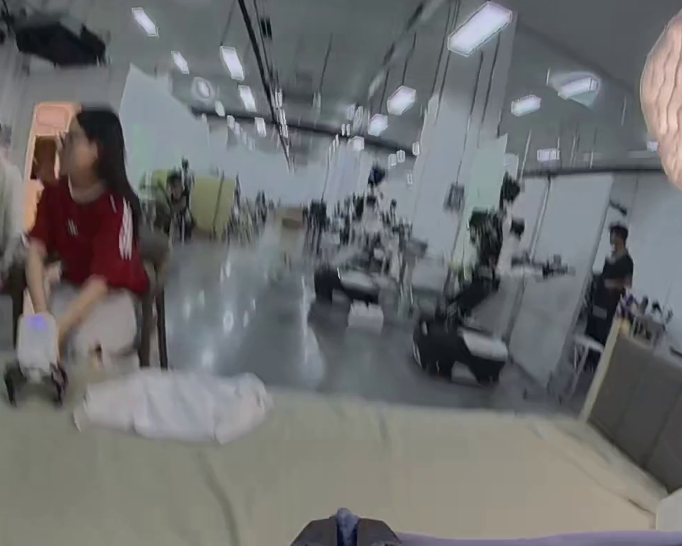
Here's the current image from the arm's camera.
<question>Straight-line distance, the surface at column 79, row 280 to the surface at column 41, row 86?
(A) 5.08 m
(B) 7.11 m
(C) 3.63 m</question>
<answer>(B)</answer>
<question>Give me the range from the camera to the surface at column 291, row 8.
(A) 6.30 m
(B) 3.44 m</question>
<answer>(A)</answer>
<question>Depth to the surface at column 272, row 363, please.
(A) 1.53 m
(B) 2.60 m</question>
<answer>(B)</answer>
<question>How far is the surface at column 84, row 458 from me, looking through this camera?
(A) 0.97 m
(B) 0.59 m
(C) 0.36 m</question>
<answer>(B)</answer>
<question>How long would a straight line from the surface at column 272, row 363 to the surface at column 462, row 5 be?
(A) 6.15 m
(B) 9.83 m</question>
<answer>(A)</answer>
